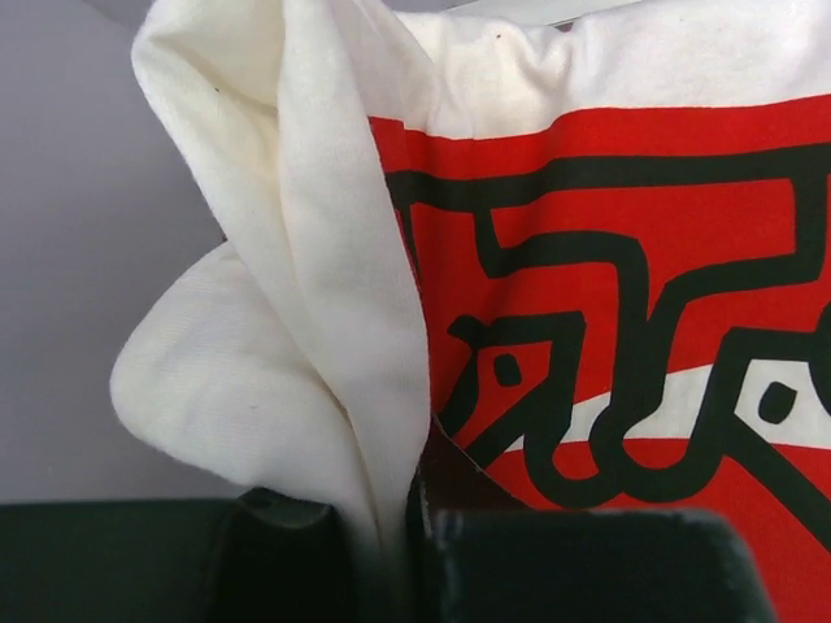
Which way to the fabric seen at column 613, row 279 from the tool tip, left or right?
The side of the gripper that the fabric seen at column 613, row 279 is on is the right.

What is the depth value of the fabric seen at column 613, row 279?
The fabric seen at column 613, row 279 sits 13.8 cm from the camera.

